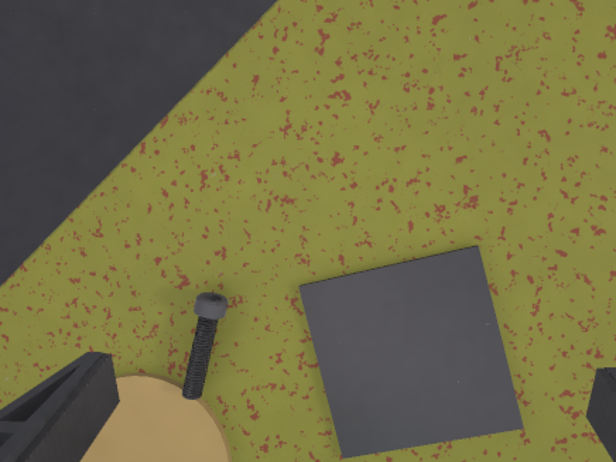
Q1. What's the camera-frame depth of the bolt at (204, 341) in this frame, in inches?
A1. Roughly 9.1 inches from the viewpoint.

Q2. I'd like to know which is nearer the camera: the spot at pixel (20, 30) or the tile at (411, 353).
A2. That would be the tile at (411, 353).

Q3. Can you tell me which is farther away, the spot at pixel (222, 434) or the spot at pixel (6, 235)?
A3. I'd go with the spot at pixel (6, 235).

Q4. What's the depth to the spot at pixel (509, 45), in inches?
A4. Somewhere near 7.6 inches.

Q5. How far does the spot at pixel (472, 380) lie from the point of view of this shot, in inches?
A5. I'd estimate 8.4 inches.

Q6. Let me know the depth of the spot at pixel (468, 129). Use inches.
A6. About 8.0 inches.

